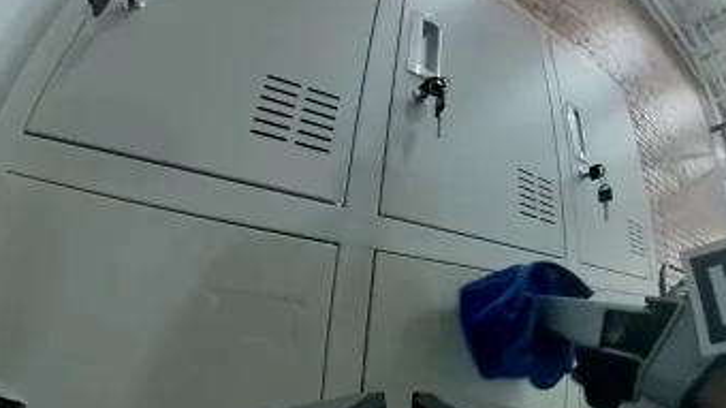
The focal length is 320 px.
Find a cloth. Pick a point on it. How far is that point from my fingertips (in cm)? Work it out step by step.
Where the fingertips would meet: pixel (426, 377), depth ~ 11.0 cm
Cloth: pixel (519, 317), depth ~ 23.9 cm
Ahead = object depth - fingertip depth = 23.9 - 11.0 = 12.9 cm
Right of the fingertips ~ 8.2 cm
Down from the fingertips ~ 1.5 cm
Distance = sqrt(ahead**2 + right**2 + down**2) = sqrt(12.9**2 + 8.2**2 + 1.5**2) = 15.4 cm
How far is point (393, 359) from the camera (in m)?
0.248
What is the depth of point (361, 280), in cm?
25.0
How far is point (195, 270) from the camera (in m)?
0.195
